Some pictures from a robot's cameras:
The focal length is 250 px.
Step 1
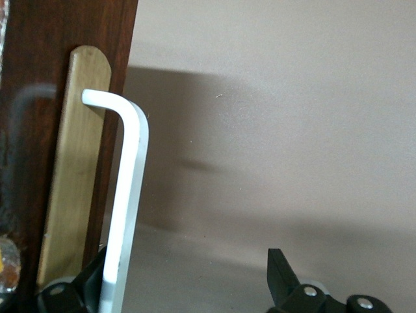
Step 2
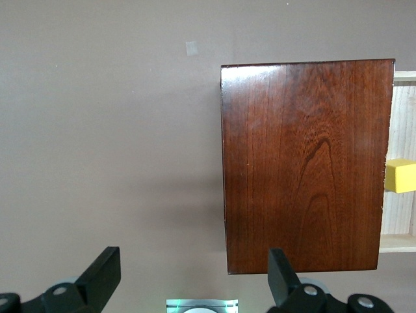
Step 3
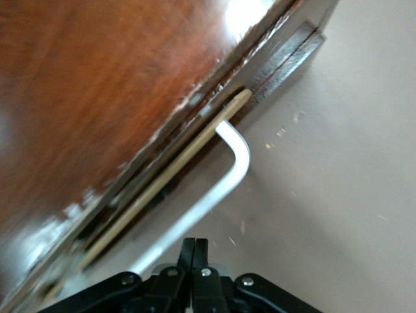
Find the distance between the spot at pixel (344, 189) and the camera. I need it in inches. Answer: roughly 10.6in
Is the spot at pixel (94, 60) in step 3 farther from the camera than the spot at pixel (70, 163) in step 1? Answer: no
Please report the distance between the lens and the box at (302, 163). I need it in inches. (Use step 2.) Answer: roughly 15.5in
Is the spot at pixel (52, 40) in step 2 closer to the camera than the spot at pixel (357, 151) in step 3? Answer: no
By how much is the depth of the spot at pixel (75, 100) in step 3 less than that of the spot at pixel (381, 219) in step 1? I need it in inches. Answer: 5.3in
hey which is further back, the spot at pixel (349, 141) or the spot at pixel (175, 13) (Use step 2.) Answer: the spot at pixel (175, 13)
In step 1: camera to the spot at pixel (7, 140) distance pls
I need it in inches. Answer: roughly 3.8in
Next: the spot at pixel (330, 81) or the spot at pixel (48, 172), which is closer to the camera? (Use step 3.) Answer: the spot at pixel (48, 172)
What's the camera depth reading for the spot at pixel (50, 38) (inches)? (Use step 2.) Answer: roughly 22.2in
